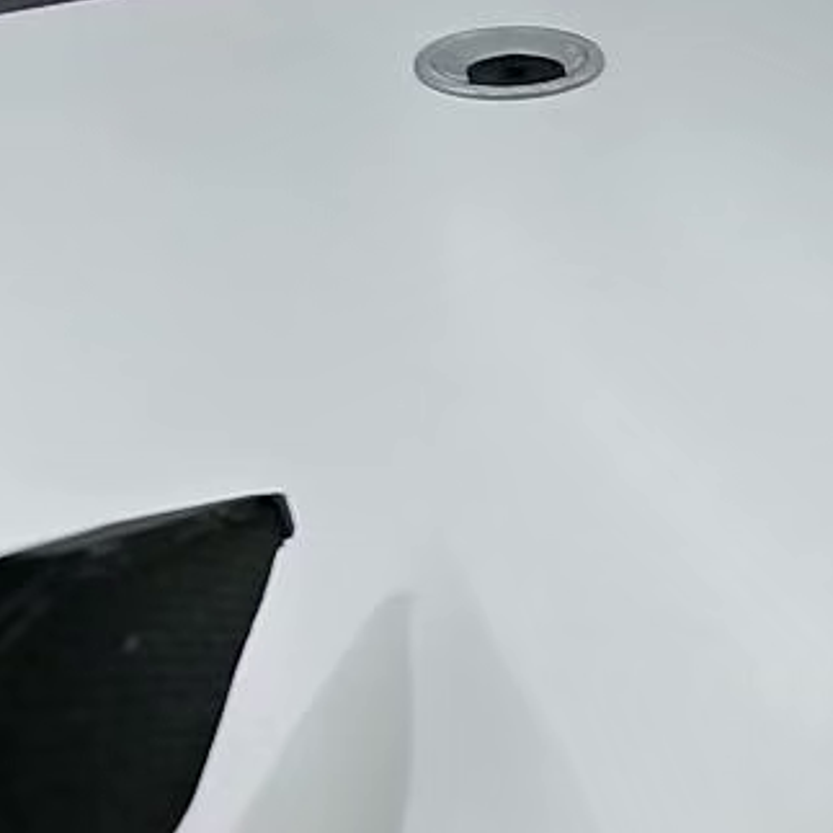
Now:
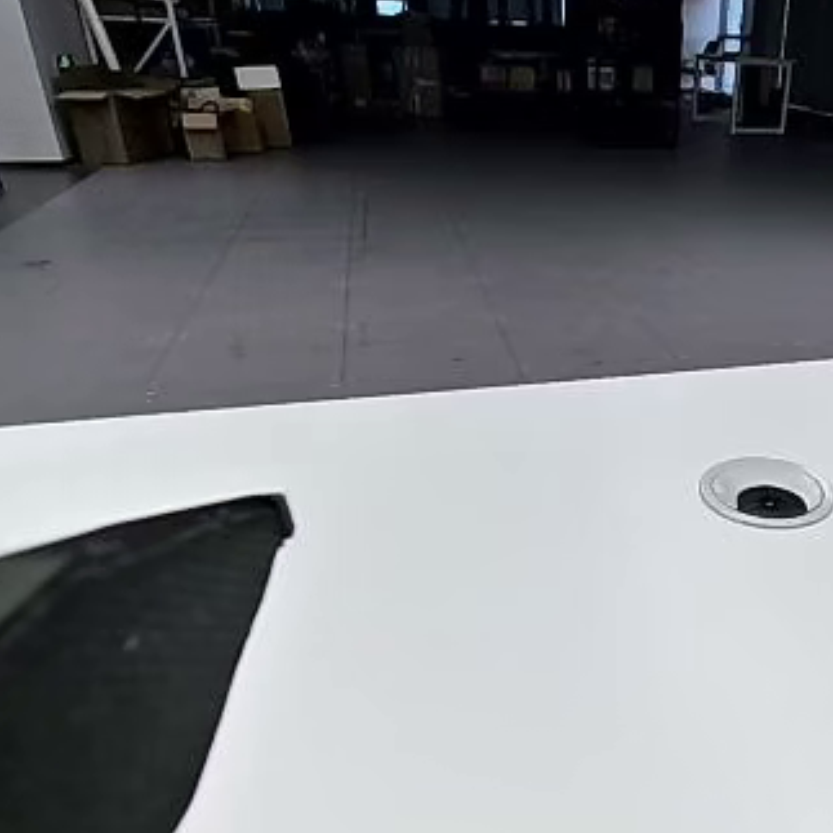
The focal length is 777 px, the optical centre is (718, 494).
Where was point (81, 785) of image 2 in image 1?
on the gripper
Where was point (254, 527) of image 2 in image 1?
on the gripper
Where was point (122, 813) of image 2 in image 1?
on the gripper
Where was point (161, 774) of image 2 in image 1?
on the gripper
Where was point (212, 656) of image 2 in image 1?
on the gripper
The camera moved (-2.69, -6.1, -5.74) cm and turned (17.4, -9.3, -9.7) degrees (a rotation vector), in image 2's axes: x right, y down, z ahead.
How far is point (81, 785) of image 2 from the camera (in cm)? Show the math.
Match in image 1: it moves with the camera, so can't triangulate
Estimated depth ≈ 6.3 cm
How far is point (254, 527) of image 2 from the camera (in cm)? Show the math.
Match in image 1: it moves with the camera, so can't triangulate
Estimated depth ≈ 9.0 cm
